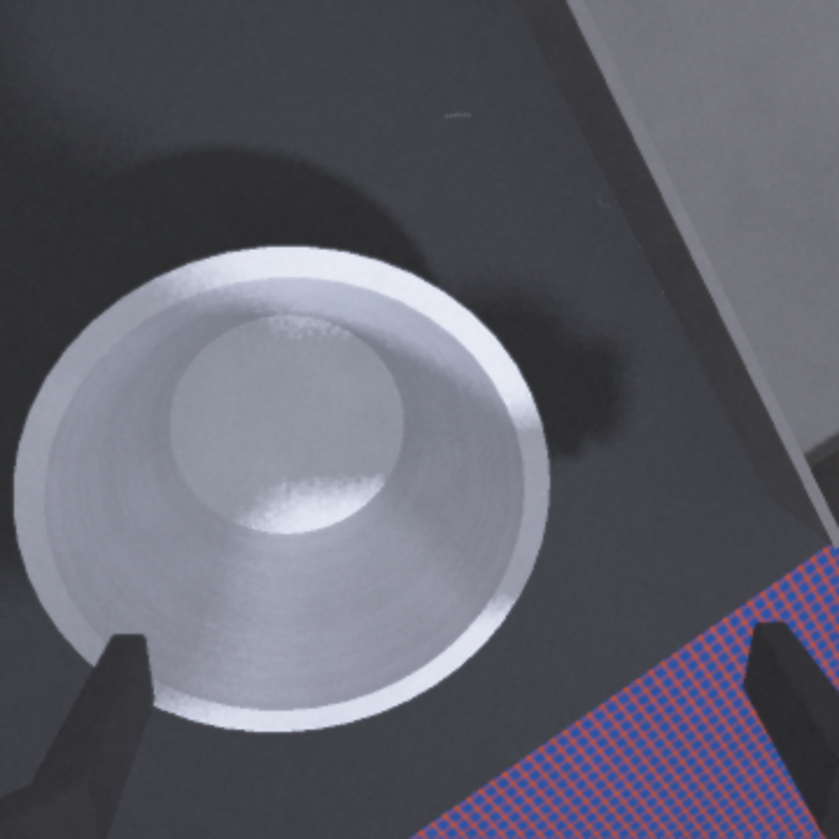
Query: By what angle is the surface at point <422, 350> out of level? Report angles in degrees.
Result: about 69 degrees
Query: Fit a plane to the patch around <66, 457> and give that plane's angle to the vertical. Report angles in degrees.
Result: about 19 degrees
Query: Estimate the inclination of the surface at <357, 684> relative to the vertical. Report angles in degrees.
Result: about 20 degrees
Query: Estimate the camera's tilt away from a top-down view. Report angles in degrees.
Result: about 22 degrees
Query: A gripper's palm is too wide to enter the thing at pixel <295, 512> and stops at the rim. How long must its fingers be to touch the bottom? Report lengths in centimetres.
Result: about 4 cm
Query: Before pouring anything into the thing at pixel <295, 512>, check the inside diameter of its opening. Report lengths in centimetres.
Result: about 8 cm
